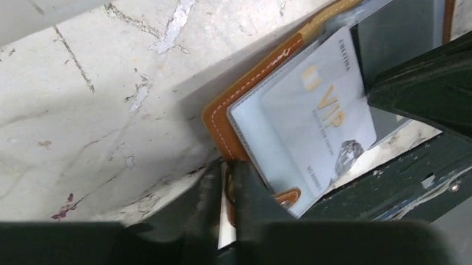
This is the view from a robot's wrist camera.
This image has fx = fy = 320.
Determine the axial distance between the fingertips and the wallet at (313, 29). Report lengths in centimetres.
Looks like 4.7 centimetres.

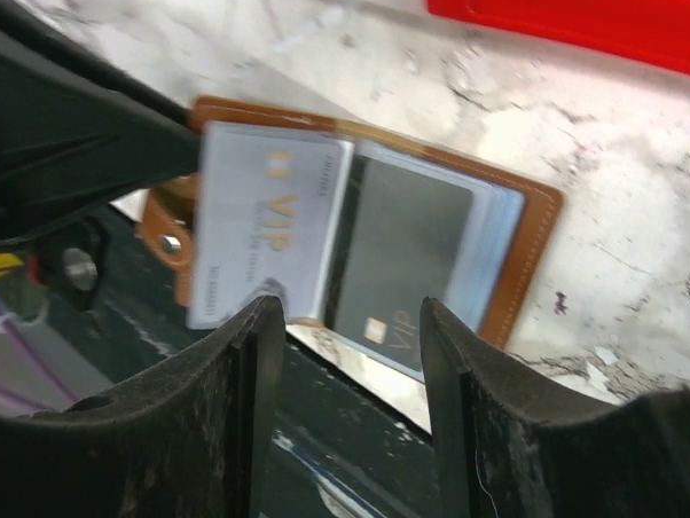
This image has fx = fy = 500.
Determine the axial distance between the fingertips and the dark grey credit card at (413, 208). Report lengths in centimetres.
Looks like 6.0 centimetres.

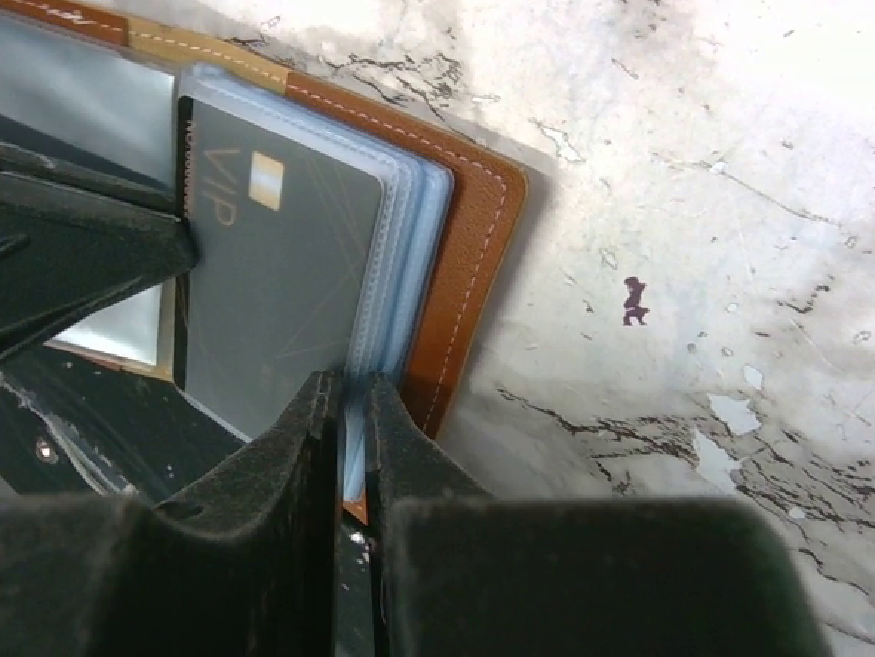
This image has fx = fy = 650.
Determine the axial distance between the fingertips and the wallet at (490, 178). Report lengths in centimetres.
Looks like 1.5 centimetres.

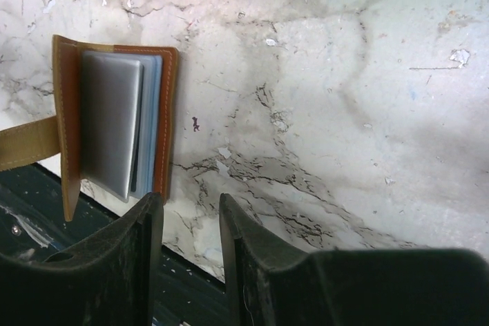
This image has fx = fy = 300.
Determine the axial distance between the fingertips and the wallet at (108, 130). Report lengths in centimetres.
Looks like 6.1 centimetres.

